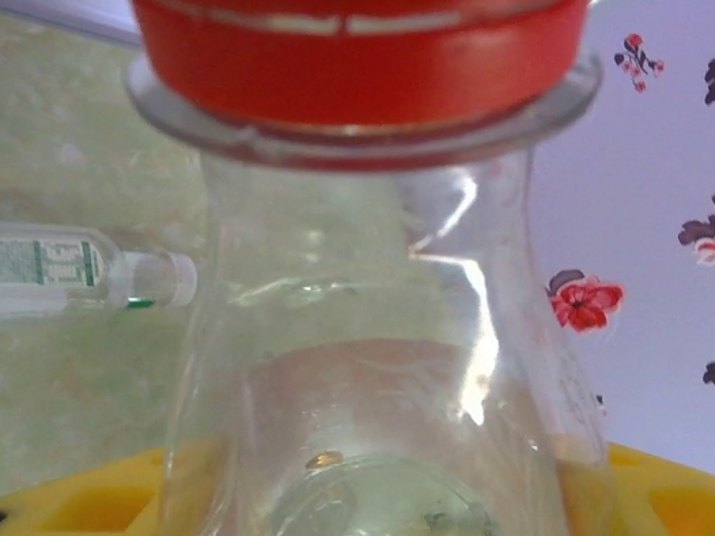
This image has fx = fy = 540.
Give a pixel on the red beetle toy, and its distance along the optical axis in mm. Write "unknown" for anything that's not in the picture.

unknown

How far away from the viewer does the spot at (147, 306) sit? A rough figure will do.

384 millimeters

Compute the depth of the pale-labelled bottle in camera coordinates. A rough figure will do. Write "unknown" for anything that's not in the picture.

314 millimeters

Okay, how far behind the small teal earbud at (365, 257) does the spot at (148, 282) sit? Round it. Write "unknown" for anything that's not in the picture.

unknown

